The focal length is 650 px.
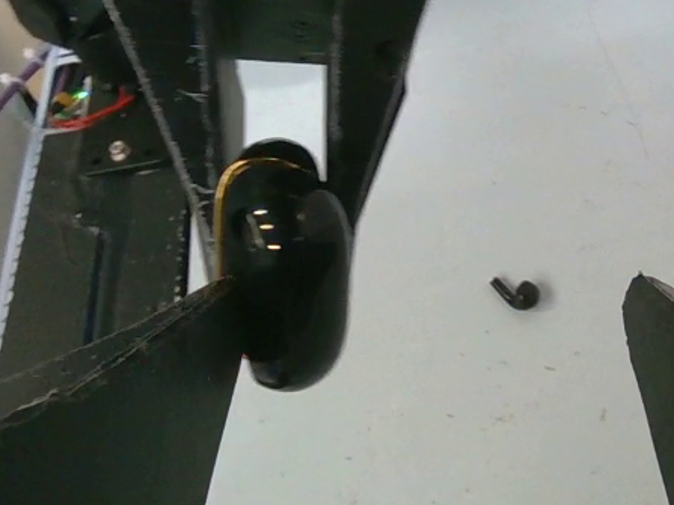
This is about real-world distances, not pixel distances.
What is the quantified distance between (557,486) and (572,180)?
186mm

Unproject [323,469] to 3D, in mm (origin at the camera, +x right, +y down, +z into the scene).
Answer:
(-6, 120, 372)

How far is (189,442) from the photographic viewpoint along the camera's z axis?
0.400 ft

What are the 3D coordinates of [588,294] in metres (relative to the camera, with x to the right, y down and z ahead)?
(0.150, 0.025, 0.370)

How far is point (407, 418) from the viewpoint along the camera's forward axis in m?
0.371

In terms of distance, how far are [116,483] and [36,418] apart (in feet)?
0.074

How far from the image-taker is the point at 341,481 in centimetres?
36.7

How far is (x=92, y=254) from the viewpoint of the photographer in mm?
468

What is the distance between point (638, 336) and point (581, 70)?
0.353 metres

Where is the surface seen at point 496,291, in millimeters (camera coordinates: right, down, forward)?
(97, 24, 386)

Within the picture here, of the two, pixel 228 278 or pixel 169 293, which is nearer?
pixel 228 278

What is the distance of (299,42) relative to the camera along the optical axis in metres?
0.171

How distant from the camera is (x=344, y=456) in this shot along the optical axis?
37.2cm

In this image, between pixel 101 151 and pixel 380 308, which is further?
pixel 101 151

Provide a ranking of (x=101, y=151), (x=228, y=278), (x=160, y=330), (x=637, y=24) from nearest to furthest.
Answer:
(x=160, y=330)
(x=228, y=278)
(x=637, y=24)
(x=101, y=151)

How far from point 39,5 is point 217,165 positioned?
324mm

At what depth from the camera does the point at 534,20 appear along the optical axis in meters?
0.461

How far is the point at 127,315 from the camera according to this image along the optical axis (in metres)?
0.442

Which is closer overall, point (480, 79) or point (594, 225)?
point (594, 225)

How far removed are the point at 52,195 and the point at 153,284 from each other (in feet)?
0.379

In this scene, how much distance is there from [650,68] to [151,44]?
1.277 ft

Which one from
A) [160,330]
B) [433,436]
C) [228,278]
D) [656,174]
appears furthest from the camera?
[656,174]

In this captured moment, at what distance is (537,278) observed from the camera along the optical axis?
38.2 cm
